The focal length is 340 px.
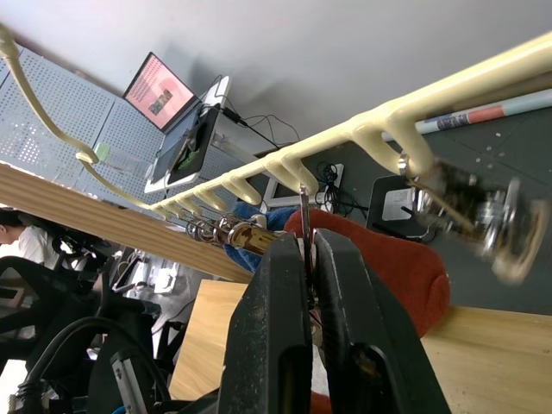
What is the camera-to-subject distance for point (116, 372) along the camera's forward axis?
7.69 inches

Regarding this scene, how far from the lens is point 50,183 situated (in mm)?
439

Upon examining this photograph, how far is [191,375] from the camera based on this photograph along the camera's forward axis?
566 millimetres

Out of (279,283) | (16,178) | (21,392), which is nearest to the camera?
(279,283)

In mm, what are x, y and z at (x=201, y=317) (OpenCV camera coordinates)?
(-137, 207, 618)

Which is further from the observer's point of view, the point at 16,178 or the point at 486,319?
the point at 16,178

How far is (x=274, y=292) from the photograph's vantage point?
0.069 metres

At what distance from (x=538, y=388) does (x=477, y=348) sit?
4.5cm

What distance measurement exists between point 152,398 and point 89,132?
1589 millimetres

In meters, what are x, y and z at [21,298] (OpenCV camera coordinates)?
(-0.962, 0.353, 1.253)

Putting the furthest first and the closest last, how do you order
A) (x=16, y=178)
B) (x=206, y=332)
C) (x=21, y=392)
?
(x=206, y=332), (x=16, y=178), (x=21, y=392)

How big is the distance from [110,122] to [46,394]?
5.207 feet

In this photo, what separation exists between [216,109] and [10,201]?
0.760m

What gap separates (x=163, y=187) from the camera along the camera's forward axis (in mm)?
1246

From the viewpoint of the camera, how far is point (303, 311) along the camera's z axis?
0.066m

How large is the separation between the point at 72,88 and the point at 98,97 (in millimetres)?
107

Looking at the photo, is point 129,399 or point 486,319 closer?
point 129,399

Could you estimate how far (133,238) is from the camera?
0.496 m

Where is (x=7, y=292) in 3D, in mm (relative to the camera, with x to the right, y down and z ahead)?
(-997, 324, 1231)

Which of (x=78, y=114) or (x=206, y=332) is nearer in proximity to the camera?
(x=206, y=332)

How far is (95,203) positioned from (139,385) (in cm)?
34.9

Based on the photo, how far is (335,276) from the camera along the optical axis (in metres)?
0.074

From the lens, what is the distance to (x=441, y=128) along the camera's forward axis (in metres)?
1.158
